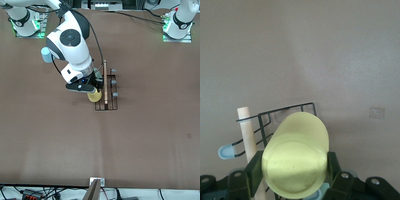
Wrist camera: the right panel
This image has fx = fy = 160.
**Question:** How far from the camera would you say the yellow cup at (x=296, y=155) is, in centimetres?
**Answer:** 13 centimetres.

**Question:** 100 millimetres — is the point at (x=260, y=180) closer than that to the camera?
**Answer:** No.

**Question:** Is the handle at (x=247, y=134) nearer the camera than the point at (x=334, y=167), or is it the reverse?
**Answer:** The point at (x=334, y=167).

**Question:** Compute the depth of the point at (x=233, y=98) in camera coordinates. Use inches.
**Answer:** 15 inches.

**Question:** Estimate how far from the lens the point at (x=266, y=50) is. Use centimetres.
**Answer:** 37 centimetres.

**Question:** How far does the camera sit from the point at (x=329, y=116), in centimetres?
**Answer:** 34 centimetres.

